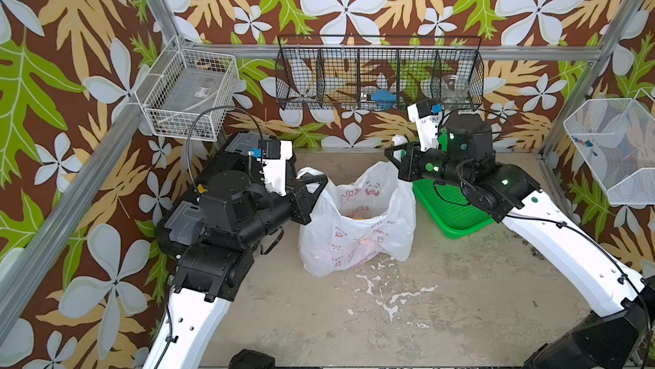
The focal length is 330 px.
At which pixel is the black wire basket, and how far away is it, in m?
(345, 73), 0.998 m
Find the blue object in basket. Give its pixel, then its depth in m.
(384, 99), 0.959 m
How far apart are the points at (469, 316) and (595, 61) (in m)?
0.805
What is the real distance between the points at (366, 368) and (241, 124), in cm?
87.3
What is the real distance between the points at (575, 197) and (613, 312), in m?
0.784
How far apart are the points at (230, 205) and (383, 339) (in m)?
0.562
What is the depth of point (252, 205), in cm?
48.7
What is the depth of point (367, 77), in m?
1.001
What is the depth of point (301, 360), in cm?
80.2
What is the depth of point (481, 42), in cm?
91.5
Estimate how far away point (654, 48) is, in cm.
79.6
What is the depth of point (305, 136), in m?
1.233
